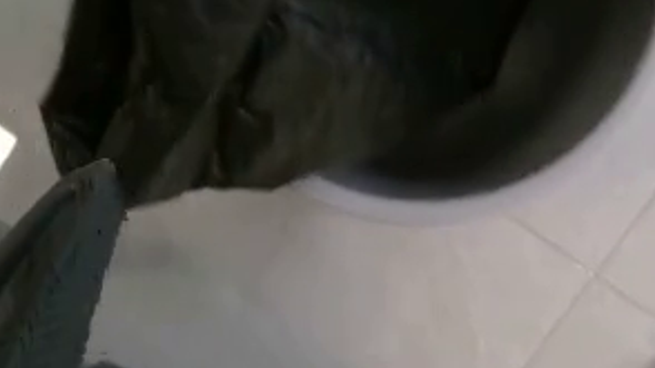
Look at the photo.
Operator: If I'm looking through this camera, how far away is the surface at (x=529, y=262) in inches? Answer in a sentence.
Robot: From where the picture was taken, the surface at (x=529, y=262) is about 23.8 inches away.
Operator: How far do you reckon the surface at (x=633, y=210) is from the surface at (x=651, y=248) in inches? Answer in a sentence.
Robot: The distance from the surface at (x=633, y=210) to the surface at (x=651, y=248) is 1.4 inches.
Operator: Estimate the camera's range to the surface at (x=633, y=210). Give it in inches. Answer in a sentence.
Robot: In this image, the depth of the surface at (x=633, y=210) is roughly 23.5 inches.
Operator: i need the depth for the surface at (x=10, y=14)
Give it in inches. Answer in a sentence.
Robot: Judging by eye, the surface at (x=10, y=14) is 22.7 inches from the camera.
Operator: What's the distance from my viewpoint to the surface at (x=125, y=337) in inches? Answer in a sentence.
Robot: The surface at (x=125, y=337) lies at roughly 24.7 inches from the camera.
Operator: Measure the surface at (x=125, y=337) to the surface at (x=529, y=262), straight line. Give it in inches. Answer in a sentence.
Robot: The real-world distance between the surface at (x=125, y=337) and the surface at (x=529, y=262) is approximately 13.8 inches.
